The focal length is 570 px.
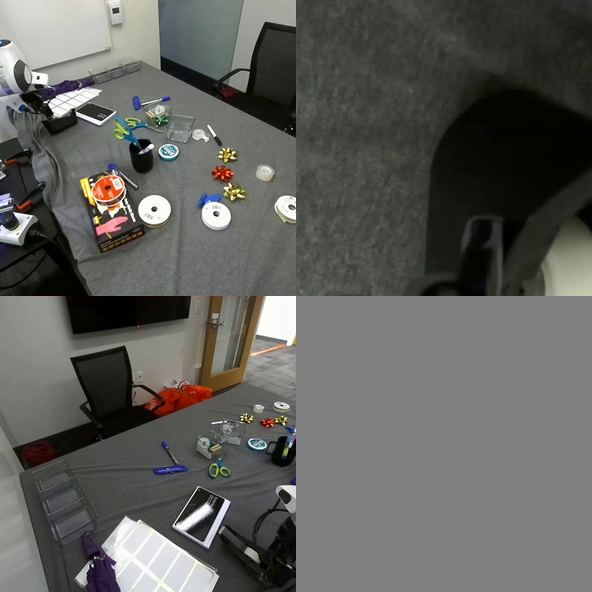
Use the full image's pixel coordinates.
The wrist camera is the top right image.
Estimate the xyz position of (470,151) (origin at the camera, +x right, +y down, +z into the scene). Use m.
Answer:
(0.010, 0.001, 0.213)

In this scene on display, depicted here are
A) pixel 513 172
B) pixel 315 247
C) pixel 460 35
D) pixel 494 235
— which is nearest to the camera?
pixel 494 235

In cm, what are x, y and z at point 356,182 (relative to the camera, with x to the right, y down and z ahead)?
(-3.5, 1.4, 24.1)

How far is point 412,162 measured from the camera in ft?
0.778

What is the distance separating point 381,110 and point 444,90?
0.026 meters

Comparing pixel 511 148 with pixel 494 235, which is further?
pixel 511 148

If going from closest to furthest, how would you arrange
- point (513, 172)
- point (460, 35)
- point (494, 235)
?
point (494, 235)
point (513, 172)
point (460, 35)

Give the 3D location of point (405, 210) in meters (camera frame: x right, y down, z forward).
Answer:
(-0.016, 0.027, 0.247)

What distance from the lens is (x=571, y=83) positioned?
22.4 cm

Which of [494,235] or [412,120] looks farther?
[412,120]

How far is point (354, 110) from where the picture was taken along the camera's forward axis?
0.749 feet

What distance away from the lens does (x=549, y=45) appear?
0.218 metres

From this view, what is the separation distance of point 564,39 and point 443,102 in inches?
2.08

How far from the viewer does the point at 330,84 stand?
0.224m

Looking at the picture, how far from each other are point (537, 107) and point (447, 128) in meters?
0.039

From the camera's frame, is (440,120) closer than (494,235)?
No

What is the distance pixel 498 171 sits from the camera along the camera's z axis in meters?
0.195

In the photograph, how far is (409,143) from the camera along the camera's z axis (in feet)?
0.768

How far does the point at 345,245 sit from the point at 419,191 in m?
0.041

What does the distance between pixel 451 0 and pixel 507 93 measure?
0.041m

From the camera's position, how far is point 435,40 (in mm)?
217

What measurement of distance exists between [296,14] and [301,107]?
3.4 centimetres

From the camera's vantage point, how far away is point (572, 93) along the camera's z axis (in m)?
0.226
